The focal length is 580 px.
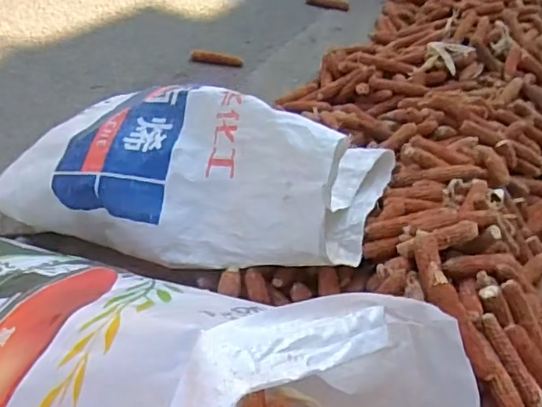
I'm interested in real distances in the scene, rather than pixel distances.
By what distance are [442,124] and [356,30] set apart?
2.836 ft

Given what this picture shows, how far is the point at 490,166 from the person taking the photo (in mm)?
1143

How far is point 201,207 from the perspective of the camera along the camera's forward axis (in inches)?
35.58

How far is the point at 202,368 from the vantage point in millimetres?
384

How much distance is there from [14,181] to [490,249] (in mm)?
837

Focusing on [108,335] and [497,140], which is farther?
[497,140]

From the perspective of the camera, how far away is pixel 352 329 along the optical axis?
19.34 inches

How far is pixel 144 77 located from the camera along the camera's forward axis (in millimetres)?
1629

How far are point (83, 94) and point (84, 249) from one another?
59.7 cm

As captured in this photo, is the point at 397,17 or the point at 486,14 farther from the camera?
the point at 397,17

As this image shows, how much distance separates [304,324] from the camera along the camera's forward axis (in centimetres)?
46.6

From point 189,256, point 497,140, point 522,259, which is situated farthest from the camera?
point 497,140

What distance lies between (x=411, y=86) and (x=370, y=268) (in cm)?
72.2

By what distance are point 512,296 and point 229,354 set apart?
24.03 inches

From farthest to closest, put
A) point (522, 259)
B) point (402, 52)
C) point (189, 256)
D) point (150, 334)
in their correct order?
point (402, 52)
point (522, 259)
point (189, 256)
point (150, 334)

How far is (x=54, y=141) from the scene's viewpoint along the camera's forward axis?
1.07m

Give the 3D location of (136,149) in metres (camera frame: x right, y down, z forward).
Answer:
(-0.224, -0.090, 0.957)

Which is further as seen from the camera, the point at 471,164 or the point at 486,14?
the point at 486,14

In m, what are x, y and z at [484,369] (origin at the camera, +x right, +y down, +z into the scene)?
(0.274, 0.214, 0.753)

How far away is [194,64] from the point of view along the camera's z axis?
173.4 cm

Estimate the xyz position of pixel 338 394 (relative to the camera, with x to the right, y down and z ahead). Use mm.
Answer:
(84, 238, 726)

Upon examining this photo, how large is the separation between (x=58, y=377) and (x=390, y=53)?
1.47 metres

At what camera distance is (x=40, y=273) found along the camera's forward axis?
69.4 cm
